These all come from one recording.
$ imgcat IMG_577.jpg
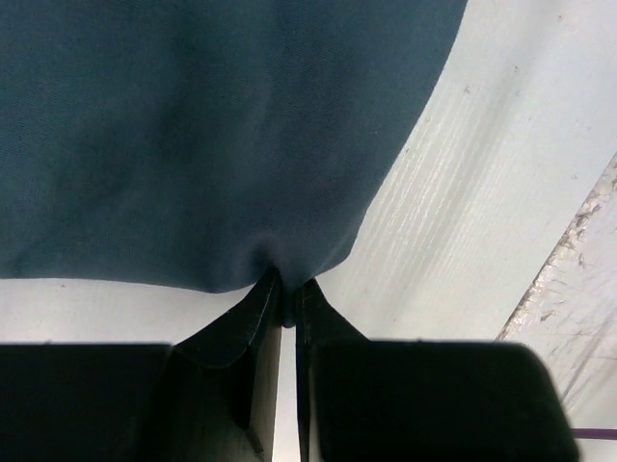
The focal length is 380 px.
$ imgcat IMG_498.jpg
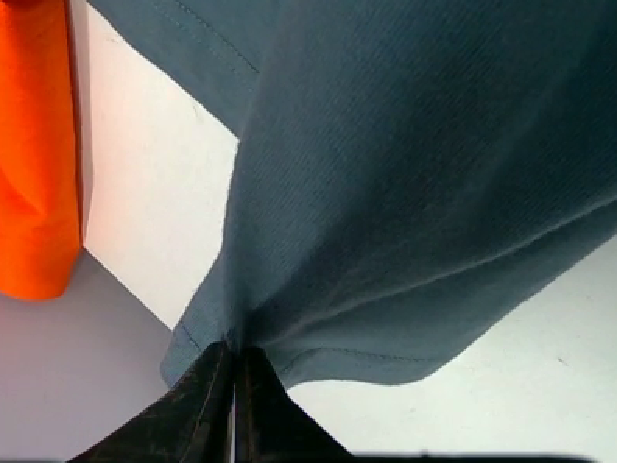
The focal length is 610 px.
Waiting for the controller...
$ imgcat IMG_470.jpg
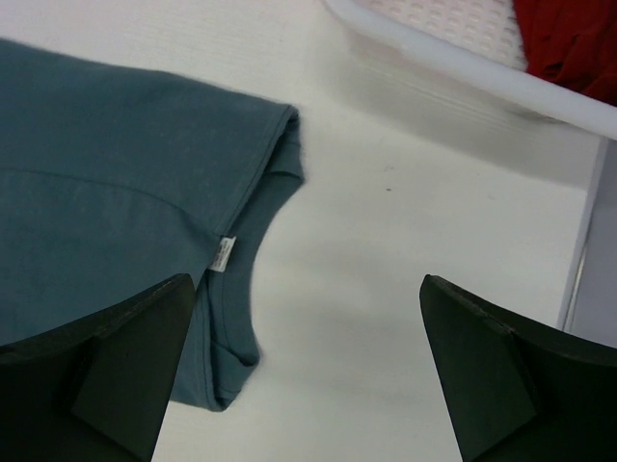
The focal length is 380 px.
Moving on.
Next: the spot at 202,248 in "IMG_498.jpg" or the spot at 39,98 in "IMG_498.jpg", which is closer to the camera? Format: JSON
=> {"answer": "spot at 39,98 in \"IMG_498.jpg\""}
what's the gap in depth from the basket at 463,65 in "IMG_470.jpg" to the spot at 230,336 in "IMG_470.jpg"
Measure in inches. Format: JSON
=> {"answer_in": 3.3}
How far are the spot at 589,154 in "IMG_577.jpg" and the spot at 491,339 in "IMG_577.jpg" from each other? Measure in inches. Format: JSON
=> {"answer_in": 4.8}
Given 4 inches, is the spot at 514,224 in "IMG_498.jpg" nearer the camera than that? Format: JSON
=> {"answer": false}
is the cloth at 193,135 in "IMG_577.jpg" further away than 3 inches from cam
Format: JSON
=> {"answer": true}
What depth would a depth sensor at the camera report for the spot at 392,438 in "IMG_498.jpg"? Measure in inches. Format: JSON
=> {"answer_in": 11.1}
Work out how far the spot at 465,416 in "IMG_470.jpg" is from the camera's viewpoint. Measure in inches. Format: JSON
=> {"answer_in": 4.2}
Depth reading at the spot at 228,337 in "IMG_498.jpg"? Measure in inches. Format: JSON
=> {"answer_in": 6.2}
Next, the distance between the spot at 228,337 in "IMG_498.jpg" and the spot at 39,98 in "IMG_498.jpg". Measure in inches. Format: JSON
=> {"answer_in": 5.2}
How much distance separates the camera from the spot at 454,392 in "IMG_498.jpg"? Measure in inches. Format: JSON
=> {"answer_in": 9.0}
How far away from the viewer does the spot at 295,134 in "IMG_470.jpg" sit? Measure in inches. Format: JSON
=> {"answer_in": 11.4}
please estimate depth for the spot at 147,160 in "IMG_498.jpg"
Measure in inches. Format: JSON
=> {"answer_in": 10.0}
